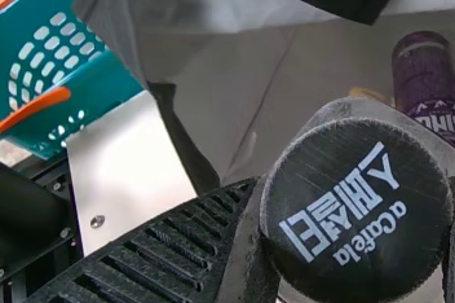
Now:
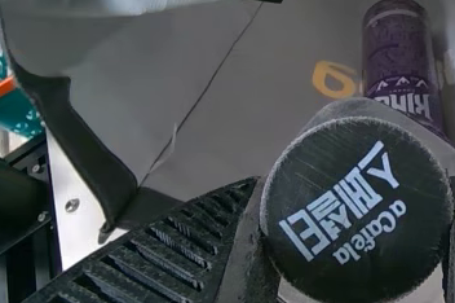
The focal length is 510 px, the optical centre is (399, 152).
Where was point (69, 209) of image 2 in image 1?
[94, 225]
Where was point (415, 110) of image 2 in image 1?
[454, 129]
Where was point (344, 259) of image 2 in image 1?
moved
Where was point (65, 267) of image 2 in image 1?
hidden
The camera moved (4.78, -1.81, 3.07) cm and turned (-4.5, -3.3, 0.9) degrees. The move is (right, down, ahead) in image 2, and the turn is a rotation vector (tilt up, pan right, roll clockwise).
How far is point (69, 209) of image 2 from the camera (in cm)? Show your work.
Match in image 1: (94, 225)
Lens distortion: too large to triangulate
Estimated depth ≈ 48.5 cm
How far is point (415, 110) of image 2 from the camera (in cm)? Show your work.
Match in image 1: (454, 129)
Lens distortion: small
With the camera's turn undone = (454, 129) rotated by (4.5, 3.3, -0.9) degrees = (484, 87)
Shift in x = 484 - 415 = 69 px
Pixels from centre = 484 - 399 = 85 px
Depth = (focal length × move right - pixels from centre × move ahead) / shift = (510 × 4.78 - 85 × 3.07) / 69 = (2437.8 - 260.95) / 69 = 2176.85 / 69 = 31.5 cm
